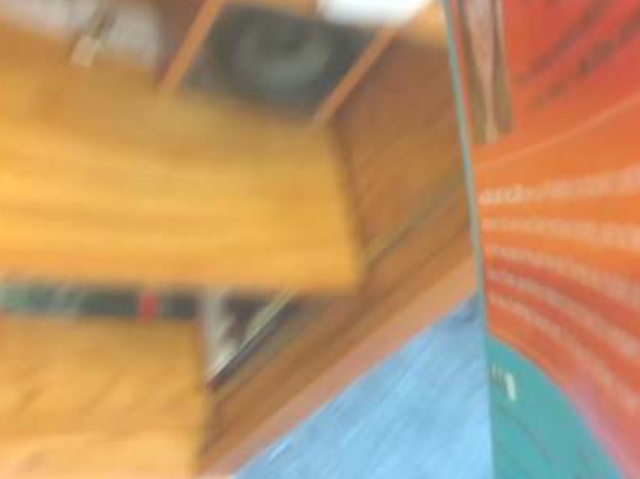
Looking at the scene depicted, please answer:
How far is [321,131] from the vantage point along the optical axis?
84.6cm

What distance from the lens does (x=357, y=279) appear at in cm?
80.2

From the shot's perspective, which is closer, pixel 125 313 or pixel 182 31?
pixel 182 31

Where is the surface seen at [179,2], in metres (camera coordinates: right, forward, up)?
(-0.110, 0.777, 0.186)

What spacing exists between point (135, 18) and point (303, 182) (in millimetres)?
186

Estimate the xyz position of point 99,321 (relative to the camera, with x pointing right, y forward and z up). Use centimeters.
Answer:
(-23.8, 108.2, -8.9)

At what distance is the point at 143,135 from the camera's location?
0.757 meters

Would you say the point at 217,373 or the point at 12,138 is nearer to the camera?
the point at 12,138

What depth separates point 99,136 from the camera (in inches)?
29.04

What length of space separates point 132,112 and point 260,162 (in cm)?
10.7

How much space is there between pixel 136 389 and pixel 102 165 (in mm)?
403

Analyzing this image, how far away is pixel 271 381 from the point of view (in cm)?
95.6

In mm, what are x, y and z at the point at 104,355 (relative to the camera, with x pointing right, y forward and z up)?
(-230, 1067, -124)

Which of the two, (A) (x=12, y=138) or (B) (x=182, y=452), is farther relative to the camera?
(B) (x=182, y=452)

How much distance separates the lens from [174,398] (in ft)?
3.551

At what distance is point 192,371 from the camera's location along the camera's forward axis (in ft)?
3.631

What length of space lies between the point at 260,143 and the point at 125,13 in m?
0.145

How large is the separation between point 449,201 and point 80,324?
0.503m

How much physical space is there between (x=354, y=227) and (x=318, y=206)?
0.118 feet

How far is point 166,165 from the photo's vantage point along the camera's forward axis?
753mm

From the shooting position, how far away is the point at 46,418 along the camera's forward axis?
101.1 centimetres
